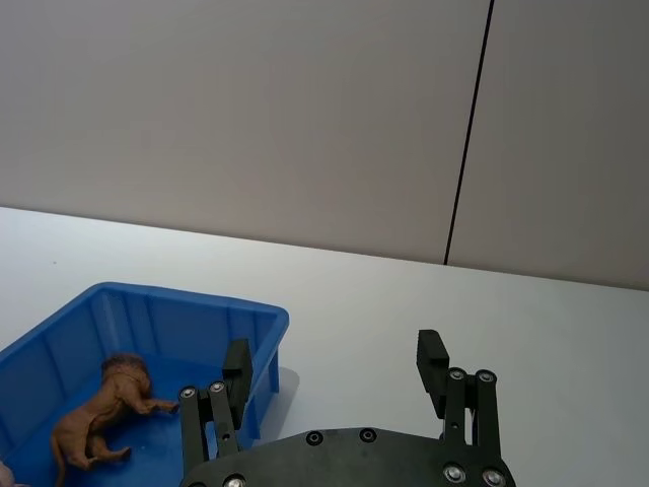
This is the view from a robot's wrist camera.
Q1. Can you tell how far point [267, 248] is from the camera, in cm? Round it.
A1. About 55 centimeters from the camera.

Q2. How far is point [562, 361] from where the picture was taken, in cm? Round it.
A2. Roughly 37 centimeters.

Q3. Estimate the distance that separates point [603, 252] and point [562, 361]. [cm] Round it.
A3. It comes to 20 centimeters.

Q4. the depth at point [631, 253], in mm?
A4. Roughly 478 millimeters.

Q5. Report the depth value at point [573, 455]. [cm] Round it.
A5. I'd estimate 29 centimeters.

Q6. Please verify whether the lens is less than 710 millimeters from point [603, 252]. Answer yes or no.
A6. Yes.

